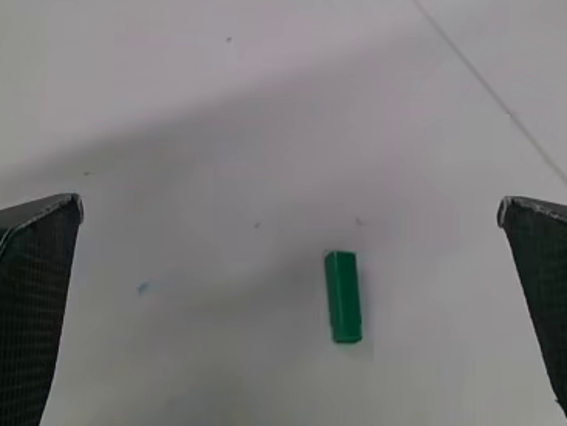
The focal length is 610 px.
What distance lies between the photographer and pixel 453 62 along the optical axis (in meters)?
0.332

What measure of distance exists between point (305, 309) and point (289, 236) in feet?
0.097

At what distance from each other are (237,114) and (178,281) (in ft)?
0.277

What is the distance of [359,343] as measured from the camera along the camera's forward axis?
8.70 inches

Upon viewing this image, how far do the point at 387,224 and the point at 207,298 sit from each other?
0.280ft

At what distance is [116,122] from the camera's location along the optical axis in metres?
0.234

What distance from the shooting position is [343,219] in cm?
25.0

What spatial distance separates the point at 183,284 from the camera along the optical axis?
0.678ft

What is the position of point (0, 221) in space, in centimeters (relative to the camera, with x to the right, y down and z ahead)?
(-3.9, 0.1, 8.0)

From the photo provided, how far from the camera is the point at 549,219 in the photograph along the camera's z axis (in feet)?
0.311

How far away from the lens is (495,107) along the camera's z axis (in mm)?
326

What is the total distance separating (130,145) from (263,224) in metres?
0.060

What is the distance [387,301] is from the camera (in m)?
0.234

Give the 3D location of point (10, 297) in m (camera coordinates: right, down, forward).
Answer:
(-0.032, 0.010, 0.069)

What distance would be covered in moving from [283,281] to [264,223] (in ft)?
0.081

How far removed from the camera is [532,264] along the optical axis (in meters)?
0.100

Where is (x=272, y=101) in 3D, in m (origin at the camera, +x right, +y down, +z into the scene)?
(-0.005, -0.050, 0.270)
